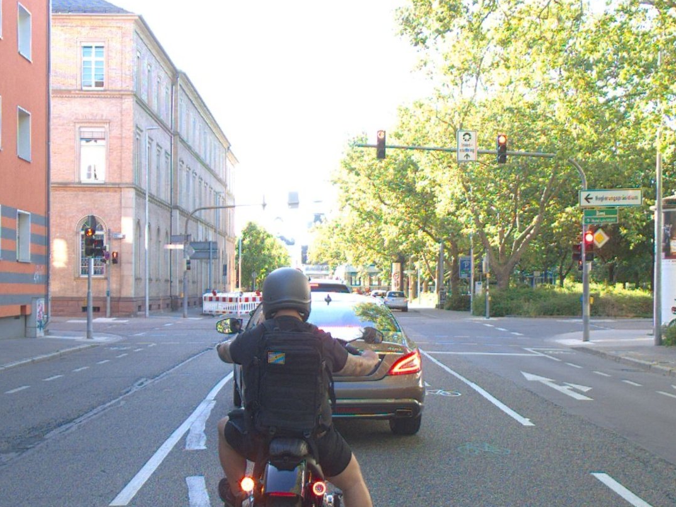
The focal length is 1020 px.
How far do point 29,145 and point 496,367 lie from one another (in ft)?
53.2

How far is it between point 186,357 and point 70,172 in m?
27.9

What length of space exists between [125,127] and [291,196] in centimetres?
906

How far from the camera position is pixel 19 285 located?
28.4m

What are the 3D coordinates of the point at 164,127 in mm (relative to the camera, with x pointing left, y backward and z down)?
(9749, -57397, -6758)

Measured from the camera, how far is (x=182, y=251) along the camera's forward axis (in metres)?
63.3

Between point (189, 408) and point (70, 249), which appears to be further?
point (70, 249)

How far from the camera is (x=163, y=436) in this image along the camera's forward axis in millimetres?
10645

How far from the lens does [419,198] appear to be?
69433 mm

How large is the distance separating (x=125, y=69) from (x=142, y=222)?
737 centimetres

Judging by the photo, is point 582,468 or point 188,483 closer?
point 188,483

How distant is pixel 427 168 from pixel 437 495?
173 feet

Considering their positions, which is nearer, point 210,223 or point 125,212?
point 125,212

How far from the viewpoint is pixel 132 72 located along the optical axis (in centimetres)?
4845

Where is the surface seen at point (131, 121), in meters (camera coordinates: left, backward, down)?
(9.76, -48.35, -5.94)

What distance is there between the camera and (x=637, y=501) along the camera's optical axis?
7476 millimetres

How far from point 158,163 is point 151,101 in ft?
13.1

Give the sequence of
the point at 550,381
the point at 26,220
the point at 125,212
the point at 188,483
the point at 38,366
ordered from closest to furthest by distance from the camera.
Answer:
the point at 188,483, the point at 550,381, the point at 38,366, the point at 26,220, the point at 125,212

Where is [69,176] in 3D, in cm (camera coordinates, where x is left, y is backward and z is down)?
(1270, -4825, -347)

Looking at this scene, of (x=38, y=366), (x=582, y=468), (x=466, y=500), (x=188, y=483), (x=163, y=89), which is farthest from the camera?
(x=163, y=89)

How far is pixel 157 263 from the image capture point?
5512 cm

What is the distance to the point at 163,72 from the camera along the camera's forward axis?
189ft

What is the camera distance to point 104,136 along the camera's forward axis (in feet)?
159
